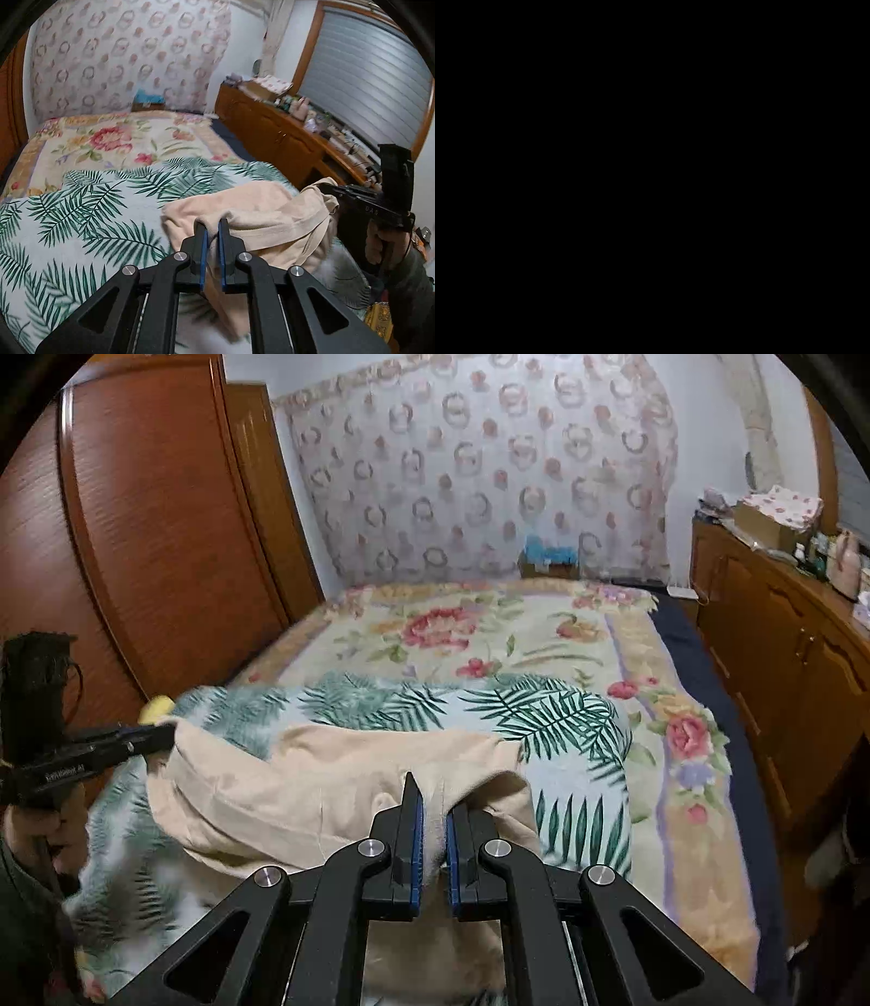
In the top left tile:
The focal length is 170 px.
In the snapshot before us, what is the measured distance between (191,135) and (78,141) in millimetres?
711

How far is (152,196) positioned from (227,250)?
0.197m

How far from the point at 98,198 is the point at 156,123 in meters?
0.955

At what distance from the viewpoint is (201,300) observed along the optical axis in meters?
0.158

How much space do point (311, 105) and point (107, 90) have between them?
214.4cm

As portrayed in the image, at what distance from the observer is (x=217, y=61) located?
162.0 centimetres

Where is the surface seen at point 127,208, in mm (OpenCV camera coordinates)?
(-125, 37, 221)

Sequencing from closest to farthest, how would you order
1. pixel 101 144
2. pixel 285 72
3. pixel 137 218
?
1. pixel 137 218
2. pixel 101 144
3. pixel 285 72

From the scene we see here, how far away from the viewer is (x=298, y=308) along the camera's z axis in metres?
0.047

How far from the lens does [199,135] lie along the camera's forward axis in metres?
1.087

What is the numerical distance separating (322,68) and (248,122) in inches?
41.73

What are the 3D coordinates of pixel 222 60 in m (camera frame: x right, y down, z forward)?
(0.119, -1.496, 1.644)

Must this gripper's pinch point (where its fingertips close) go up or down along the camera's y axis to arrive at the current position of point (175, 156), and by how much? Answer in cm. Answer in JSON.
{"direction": "up", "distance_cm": 17.2}

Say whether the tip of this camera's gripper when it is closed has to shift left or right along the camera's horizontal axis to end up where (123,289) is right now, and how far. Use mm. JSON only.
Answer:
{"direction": "left", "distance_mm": 38}

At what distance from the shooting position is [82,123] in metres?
0.809

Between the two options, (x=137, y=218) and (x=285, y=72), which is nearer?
(x=137, y=218)

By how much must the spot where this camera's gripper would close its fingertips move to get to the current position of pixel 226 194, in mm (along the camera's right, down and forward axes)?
(21, -18, 137)

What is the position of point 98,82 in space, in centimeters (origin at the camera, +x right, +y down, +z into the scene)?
(-117.9, -103.5, 119.1)

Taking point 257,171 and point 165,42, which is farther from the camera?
point 165,42

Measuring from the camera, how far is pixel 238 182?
0.335m

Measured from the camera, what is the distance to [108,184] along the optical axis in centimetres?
23.8

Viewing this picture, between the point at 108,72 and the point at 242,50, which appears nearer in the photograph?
the point at 108,72

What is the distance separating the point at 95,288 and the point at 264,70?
2.202 meters

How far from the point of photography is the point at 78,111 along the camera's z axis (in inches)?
49.32

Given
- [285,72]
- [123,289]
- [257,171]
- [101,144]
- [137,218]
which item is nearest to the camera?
[123,289]

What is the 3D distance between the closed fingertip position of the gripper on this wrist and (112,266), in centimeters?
13.8

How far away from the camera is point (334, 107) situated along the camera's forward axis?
118.2 cm
